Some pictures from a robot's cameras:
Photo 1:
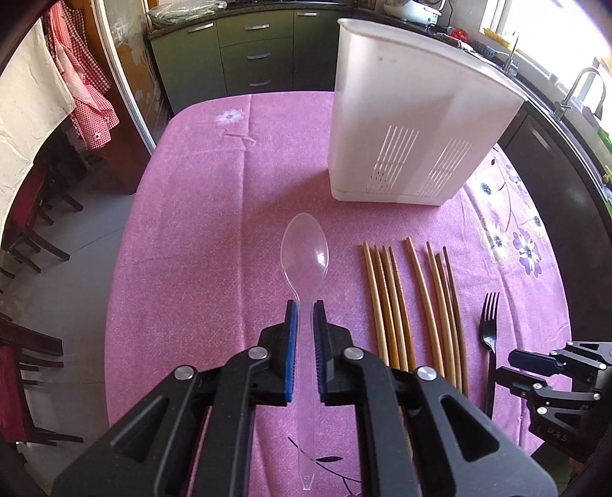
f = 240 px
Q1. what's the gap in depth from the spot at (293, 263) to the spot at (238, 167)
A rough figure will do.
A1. About 10 centimeters.

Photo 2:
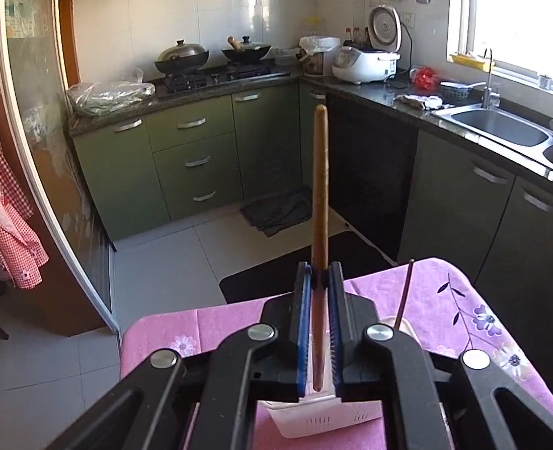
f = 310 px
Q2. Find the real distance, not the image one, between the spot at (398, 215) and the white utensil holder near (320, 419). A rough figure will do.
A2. About 110 centimeters.

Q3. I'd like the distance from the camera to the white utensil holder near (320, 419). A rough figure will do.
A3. About 26 centimeters.

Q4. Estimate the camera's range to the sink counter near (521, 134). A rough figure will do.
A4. About 89 centimeters.

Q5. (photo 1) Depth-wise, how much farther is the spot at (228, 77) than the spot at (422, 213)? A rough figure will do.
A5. About 96 centimeters.

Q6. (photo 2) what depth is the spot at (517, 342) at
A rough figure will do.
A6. About 79 centimeters.

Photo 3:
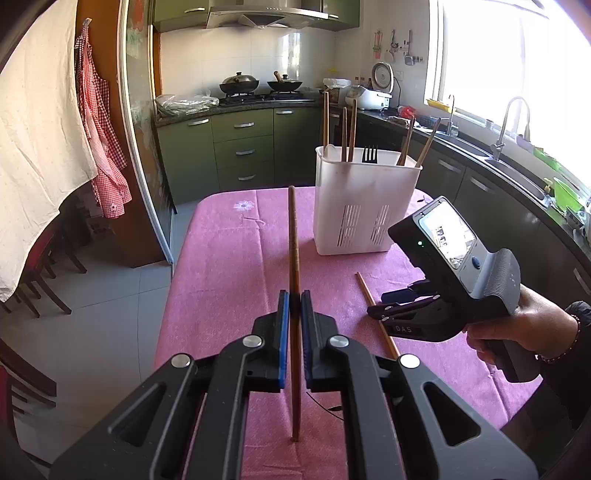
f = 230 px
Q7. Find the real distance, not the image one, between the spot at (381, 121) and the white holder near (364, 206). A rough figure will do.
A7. About 108 centimeters.

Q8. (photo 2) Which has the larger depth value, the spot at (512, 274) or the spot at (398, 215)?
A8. The spot at (398, 215).

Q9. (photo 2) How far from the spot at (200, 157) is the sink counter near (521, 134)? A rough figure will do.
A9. About 156 centimeters.

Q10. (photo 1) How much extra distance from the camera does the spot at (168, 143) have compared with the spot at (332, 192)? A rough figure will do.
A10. About 4 centimeters.

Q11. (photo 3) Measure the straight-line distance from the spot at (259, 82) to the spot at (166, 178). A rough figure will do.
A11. About 122 centimeters.

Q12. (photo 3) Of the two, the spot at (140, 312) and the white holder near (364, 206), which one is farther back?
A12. The spot at (140, 312).

